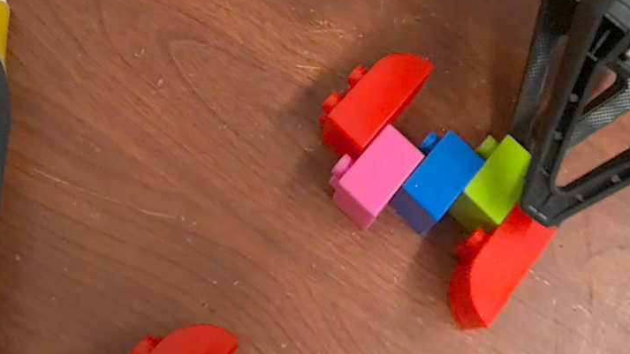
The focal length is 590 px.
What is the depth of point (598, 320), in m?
0.262
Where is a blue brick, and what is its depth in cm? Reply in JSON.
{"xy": [451, 163], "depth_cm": 24.0}
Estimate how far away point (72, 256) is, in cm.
23.3
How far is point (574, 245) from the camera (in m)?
0.270
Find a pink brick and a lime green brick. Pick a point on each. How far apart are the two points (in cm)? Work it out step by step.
Pink brick: pixel (369, 177), depth ≈ 23.6 cm
Lime green brick: pixel (488, 199), depth ≈ 23.7 cm
Offset across the image ≈ 4.8 cm
Depth offset = 23.7 − 23.6 = 0.1 cm
Total distance = √(offset across the image² + depth offset²) = √(4.8² + 0.1²) = 4.8 cm
